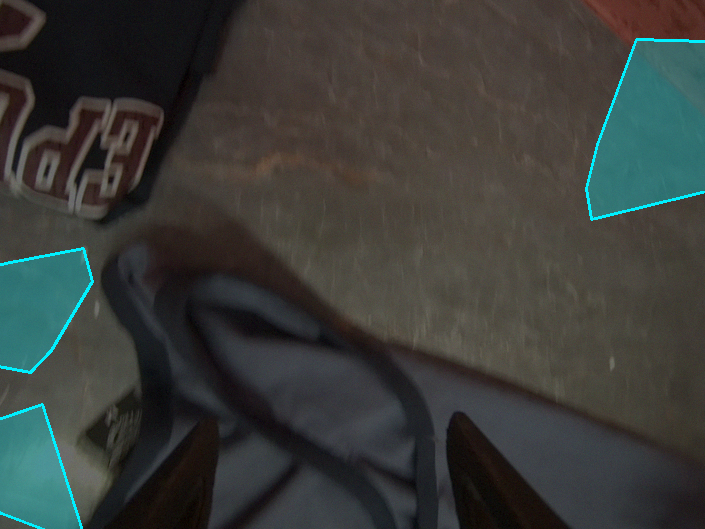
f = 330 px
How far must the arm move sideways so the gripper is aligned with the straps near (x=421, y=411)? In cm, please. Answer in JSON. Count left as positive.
{"left_cm": -6.5}
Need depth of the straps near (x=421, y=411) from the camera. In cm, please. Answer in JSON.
{"estimate_cm": 23.6}
